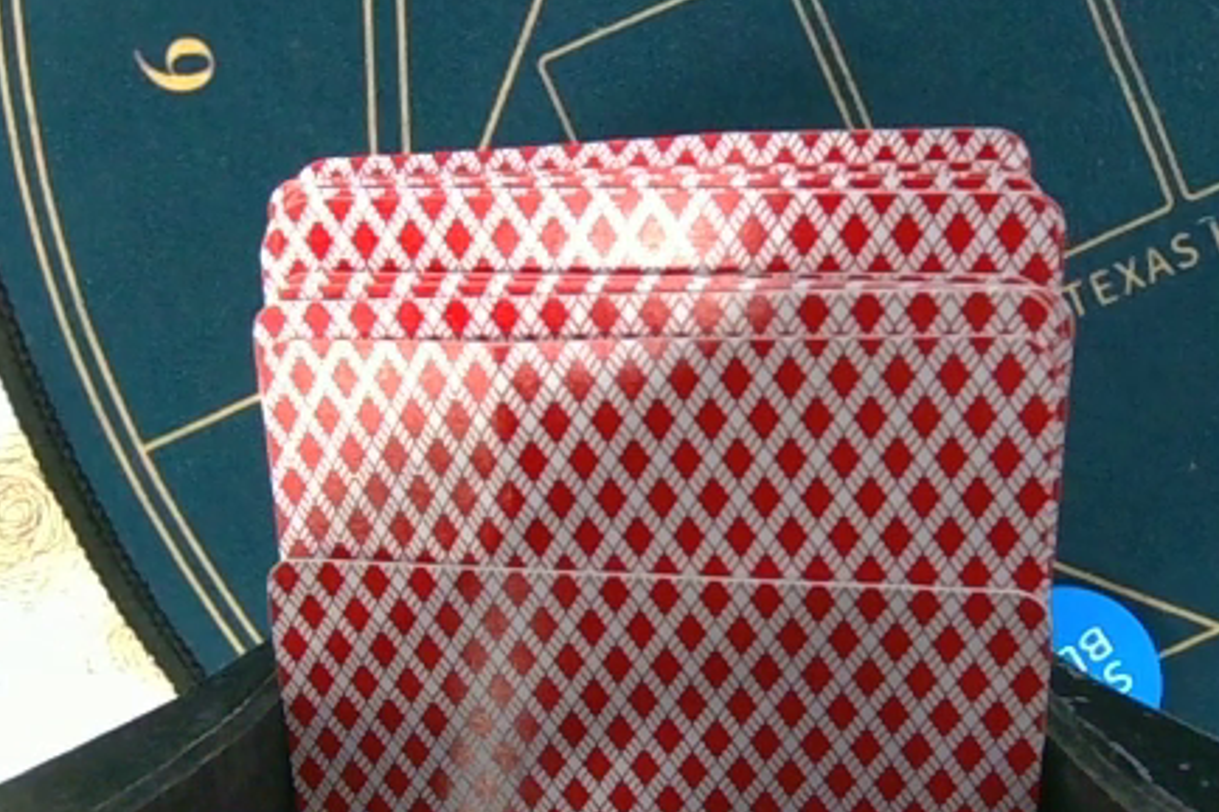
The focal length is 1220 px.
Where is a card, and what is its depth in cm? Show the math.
Position in the image: (686, 456)
Endpoints: (270, 471), (1059, 457)
Apparent size = sqrt((1059 - 270)^2 + (471 - 457)^2) = 789 px
Real size ≈ 6.3 cm
Depth = focal length * real size / apparent size = 1220 * 6.3 / 789 = 9.7 cm
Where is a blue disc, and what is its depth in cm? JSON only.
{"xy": [1099, 633], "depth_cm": 28.8}
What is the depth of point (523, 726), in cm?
10.1
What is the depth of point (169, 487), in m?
0.28
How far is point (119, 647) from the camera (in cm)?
28.1
